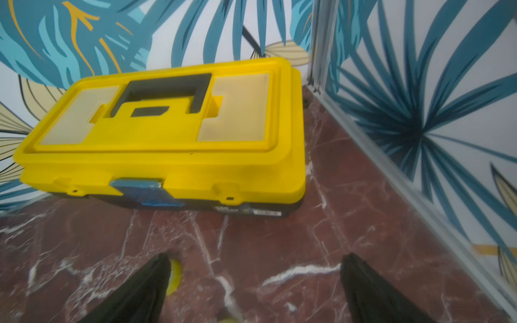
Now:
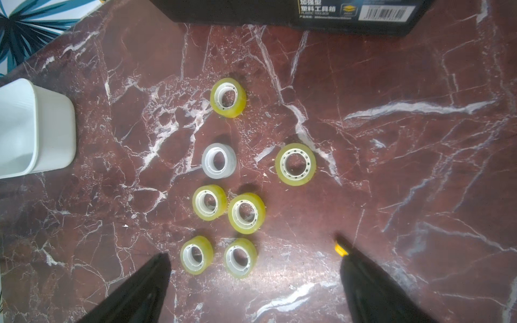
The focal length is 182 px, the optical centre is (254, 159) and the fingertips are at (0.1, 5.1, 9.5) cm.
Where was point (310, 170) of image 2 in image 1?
out of view
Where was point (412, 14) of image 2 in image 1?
[282, 213]
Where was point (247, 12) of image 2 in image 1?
[179, 207]
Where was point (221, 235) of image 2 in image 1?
out of view
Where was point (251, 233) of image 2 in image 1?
out of view
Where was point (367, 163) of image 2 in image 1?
out of view
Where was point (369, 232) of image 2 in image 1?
out of view
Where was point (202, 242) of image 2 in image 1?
out of view
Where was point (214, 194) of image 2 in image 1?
out of view
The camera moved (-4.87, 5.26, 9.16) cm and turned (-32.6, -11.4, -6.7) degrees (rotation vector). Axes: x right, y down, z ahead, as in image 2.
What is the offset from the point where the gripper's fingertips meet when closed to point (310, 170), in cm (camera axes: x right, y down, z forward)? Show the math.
Same point in image 1: out of view, so can't triangulate
Depth ~ 21.2 cm
Right of the camera = (x - centre x) * depth / focal length = (310 - 254) * 21.2 / 182 = 6.5 cm
Down from the camera = (y - centre y) * depth / focal length = (170 - 159) * 21.2 / 182 = 1.3 cm
From the fingertips = (right, down, depth) - fingertips = (6.5, 1.3, 21.2) - (0.1, 5.1, 9.5) = (6.4, -3.8, 11.7) cm
If I closed now, would that point be between the fingertips? no
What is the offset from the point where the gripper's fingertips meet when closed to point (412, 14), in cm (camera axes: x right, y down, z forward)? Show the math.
Same point in image 1: (282, 213)
Lens distortion: small, but non-square pixels can throw off triangulation
Depth ~ 16.5 cm
Right of the camera ~ 14.4 cm
Down from the camera ~ -12.3 cm
From the fingertips = (right, down, depth) - fingertips = (14.4, -12.3, 16.5) - (0.1, 5.1, 9.5) = (14.3, -17.4, 7.0) cm
If I closed now, would that point be between the fingertips? no
